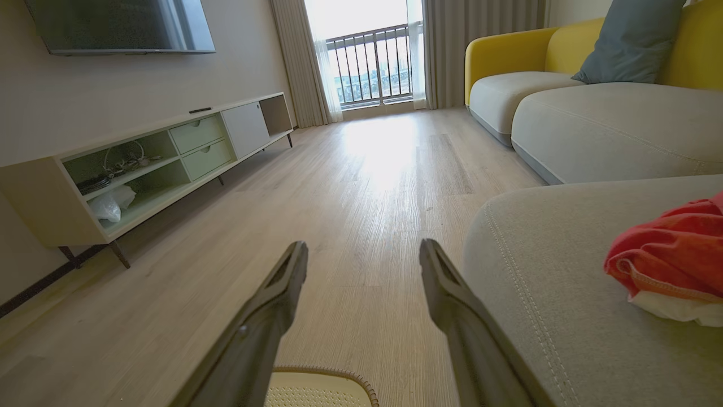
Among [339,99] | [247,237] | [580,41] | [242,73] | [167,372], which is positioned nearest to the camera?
[167,372]

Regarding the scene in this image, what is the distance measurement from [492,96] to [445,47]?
1.731m

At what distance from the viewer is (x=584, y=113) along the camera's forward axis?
0.865 meters

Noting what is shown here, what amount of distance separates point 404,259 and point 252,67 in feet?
8.737

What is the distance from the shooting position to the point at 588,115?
0.839 meters

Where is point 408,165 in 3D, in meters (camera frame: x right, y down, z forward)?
(0.290, -0.225, 1.692)

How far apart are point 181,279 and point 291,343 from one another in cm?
60.0

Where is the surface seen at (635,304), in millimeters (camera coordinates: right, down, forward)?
(233, 86, 227)

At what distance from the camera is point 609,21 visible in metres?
1.231

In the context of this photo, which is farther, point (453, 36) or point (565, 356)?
point (453, 36)

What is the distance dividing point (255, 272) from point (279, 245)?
0.166 meters

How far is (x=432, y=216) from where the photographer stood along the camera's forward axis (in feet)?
3.660

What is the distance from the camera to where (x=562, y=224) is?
0.358m

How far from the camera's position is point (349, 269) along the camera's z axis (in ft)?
3.005

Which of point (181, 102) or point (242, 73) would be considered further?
point (242, 73)

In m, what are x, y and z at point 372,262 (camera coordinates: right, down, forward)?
(0.040, 0.196, 0.927)

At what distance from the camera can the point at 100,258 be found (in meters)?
1.302

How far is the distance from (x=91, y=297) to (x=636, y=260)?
60.06 inches

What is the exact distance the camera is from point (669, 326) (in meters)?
0.205

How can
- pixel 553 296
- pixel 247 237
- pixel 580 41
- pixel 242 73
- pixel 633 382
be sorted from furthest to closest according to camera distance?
pixel 242 73
pixel 580 41
pixel 247 237
pixel 553 296
pixel 633 382

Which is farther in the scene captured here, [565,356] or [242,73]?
[242,73]

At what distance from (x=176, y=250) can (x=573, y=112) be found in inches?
65.41

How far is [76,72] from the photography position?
129.5 cm
